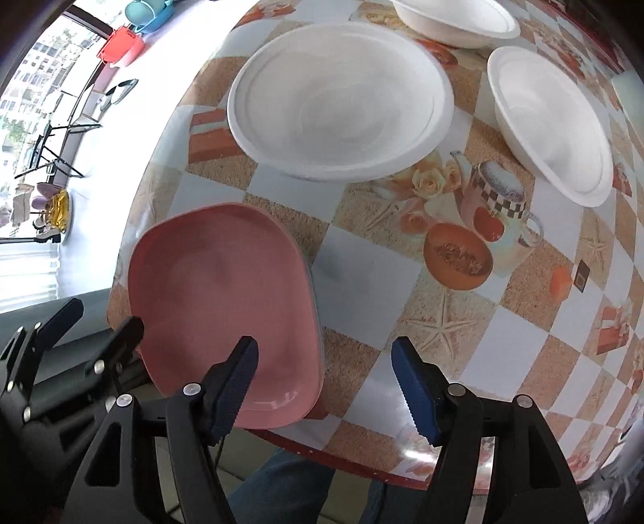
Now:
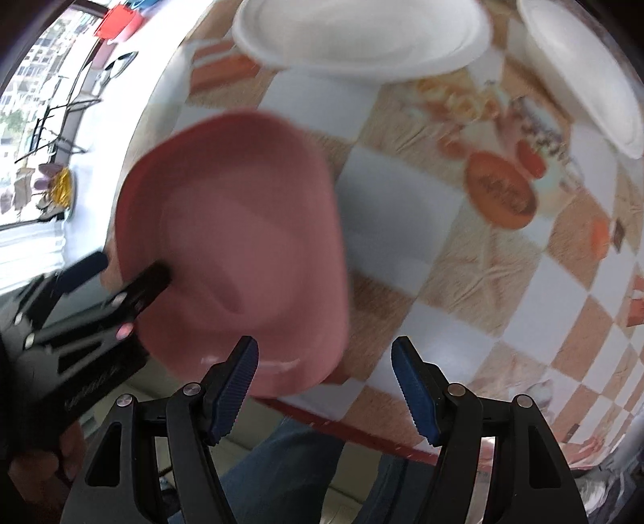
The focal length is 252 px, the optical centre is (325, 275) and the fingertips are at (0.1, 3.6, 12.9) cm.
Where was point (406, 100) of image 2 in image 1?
[375, 181]
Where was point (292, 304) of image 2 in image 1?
[277, 353]
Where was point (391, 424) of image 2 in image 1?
[367, 452]
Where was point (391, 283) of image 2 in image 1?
[360, 339]
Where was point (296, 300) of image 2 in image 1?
[281, 353]
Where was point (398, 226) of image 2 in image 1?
[365, 294]
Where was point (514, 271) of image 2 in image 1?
[468, 324]
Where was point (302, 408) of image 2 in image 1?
[289, 438]
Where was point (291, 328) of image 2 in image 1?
[276, 373]
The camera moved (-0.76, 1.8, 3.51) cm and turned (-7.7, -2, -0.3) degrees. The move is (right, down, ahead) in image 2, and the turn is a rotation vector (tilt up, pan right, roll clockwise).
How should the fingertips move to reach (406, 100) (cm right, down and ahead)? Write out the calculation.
In image 1: (375, 181)
Lens distortion: too large to triangulate
Depth ≈ 12.0 cm
Right of the camera ≈ 5.0 cm
Down from the camera ≈ -10.7 cm
Offset = (right, down, depth) - fingertips = (5.0, -10.7, 12.0) - (0.1, 3.6, 12.9) = (4.9, -14.3, -0.9) cm
Between the fingers? no
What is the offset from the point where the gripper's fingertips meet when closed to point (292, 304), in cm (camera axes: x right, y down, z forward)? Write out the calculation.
In image 1: (277, 353)
Lens distortion: too large to triangulate
Depth ≈ 14.7 cm
Right of the camera = (x - centre x) * depth / focal length = (292 - 325) * 14.7 / 252 = -1.9 cm
Down from the camera = (y - centre y) * depth / focal length = (304 - 275) * 14.7 / 252 = 1.7 cm
Offset = (right, down, depth) - fingertips = (-1.9, 1.7, 14.7) - (0.1, 3.6, 12.9) = (-2.0, -1.9, 1.8) cm
Between the fingers? no
